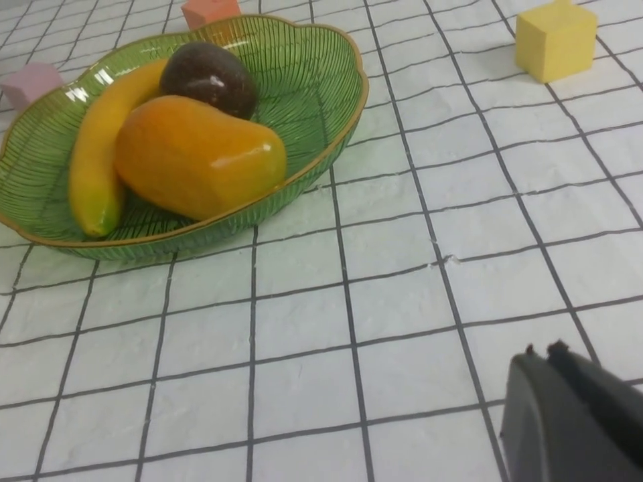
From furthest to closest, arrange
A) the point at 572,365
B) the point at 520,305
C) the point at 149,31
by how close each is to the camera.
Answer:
the point at 149,31 → the point at 520,305 → the point at 572,365

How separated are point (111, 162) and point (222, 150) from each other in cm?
8.7

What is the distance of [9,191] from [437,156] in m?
0.26

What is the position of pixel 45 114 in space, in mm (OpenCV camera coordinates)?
(-187, -86, 411)

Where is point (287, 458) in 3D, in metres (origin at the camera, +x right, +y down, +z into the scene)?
(-0.013, 0.086, 0.238)

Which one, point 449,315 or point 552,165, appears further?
point 552,165

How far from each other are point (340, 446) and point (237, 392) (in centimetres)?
5.4

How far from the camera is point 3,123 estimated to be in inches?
20.10

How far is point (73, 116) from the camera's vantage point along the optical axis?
0.42m

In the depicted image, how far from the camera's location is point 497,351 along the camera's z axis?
0.835 ft

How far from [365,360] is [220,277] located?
0.10 metres

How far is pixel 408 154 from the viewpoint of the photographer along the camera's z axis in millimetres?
364

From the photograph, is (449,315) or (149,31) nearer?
(449,315)

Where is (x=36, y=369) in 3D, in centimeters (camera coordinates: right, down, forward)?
(-14.2, 6.4, 30.0)

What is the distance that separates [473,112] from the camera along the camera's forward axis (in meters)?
0.38

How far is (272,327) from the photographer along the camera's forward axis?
28.8 cm

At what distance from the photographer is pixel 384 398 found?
249 mm

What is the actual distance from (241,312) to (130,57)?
245 mm

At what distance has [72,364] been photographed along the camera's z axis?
29.7 cm

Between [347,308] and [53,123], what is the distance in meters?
0.26

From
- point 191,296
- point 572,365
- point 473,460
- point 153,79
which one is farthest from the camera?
point 153,79

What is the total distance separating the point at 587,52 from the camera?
1.241 feet
